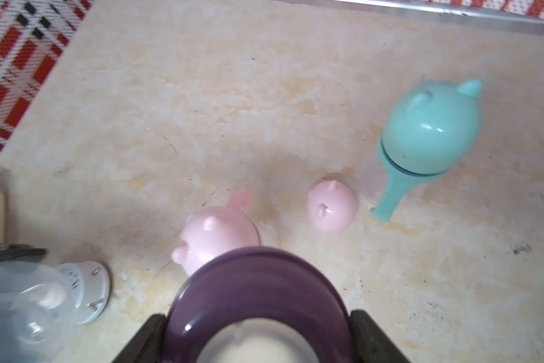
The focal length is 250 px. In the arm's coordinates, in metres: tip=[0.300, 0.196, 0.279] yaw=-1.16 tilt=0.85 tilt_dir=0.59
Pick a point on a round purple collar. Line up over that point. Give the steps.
Round purple collar: at (259, 278)
Spot straight below the gripper: (257, 335)
Error right in the image: about 0.004 m
Error up in the image: about 0.018 m
Image right, in the arm's axes = (cos(yaw), sin(yaw)) = (cos(-1.16), sin(-1.16)) = (0.399, -0.917)
Image up, in the arm's axes = (-sin(yaw), cos(yaw)) = (0.917, 0.399)
Move = error right * image right + error up * image up = 0.004 * (0.399, -0.917) + 0.018 * (0.917, 0.399) = (0.018, 0.004) m
New position = tip + move = (0.300, 0.196) + (0.018, 0.004) = (0.318, 0.200) m
Distance to move = sqrt(0.018^2 + 0.004^2) = 0.018 m
Lined up before moving (within 0.02 m)? 0.018 < 0.02, so yes
